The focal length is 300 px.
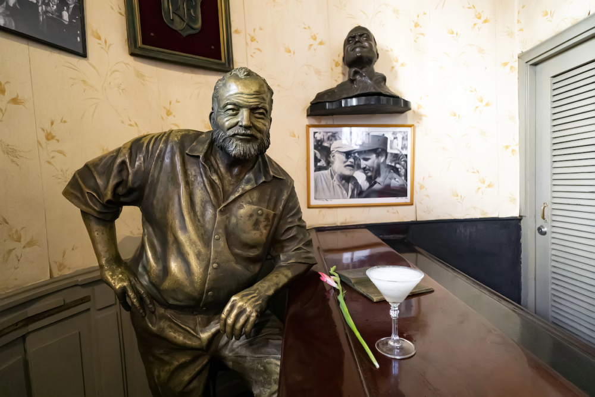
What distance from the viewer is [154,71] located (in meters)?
1.87

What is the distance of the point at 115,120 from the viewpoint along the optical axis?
67.2 inches

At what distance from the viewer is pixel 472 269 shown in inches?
99.1

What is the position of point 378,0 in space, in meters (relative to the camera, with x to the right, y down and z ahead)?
(0.63, -1.54, 2.33)

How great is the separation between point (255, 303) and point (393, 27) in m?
2.34

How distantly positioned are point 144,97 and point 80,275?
107 cm

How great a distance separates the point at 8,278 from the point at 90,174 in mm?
670

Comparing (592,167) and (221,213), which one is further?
(592,167)

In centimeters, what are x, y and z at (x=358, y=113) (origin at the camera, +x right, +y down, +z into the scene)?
(47, -65, 230)

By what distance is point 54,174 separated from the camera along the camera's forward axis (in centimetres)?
147

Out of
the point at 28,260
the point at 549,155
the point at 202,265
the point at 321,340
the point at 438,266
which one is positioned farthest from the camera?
the point at 549,155

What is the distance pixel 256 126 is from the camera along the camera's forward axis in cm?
112

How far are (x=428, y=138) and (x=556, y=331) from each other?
5.85 ft

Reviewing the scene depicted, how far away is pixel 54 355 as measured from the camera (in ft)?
4.69

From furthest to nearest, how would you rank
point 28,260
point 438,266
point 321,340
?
1. point 438,266
2. point 28,260
3. point 321,340

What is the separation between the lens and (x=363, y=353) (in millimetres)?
775

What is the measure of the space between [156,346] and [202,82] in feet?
5.33

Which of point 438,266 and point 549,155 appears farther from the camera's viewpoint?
point 549,155

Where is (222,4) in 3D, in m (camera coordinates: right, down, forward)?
(-0.51, -1.32, 2.04)

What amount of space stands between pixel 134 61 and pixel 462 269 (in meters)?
2.85

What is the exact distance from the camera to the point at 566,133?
213cm

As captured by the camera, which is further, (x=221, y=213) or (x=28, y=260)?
(x=28, y=260)

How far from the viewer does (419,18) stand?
2.37 m
